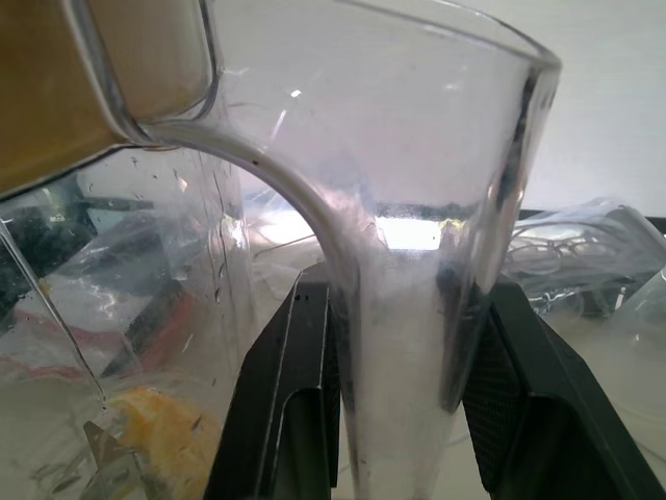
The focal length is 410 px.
What's the camera depth reading for pixel (523,275)? I need it in centimetres. Digits only. 45.0
What's the camera depth reading for pixel (472,359)? I need it in centimetres. Digits only. 7.5
What's the camera depth reading for pixel (558,339)? I need it in centimetres. Digits only. 6.7
What's the camera depth reading for pixel (625,305)? I need it in centimetres. Digits only. 35.8
What's the camera depth reading for pixel (610,252)? I need it in centimetres. Digits only. 44.1
What's the camera depth reading for pixel (306,376)? I need it in centimetres. Digits only. 6.1
